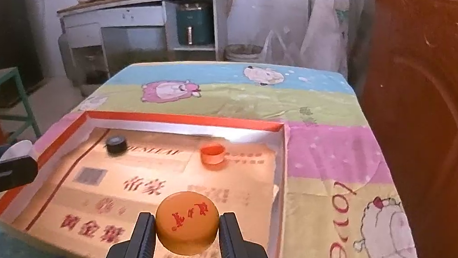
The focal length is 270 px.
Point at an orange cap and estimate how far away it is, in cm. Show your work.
Pixel: (185, 219)
Opposite edges: (187, 191), (187, 255)
Size in pixels = 255 - 191 = 64 px
Actual size ≈ 3.0 cm
Distance = focal length * actual size / size in pixels = 270 * 3.0 / 64 = 12.7 cm
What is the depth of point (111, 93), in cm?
54.1
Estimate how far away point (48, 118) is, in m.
1.929
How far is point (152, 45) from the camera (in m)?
2.010
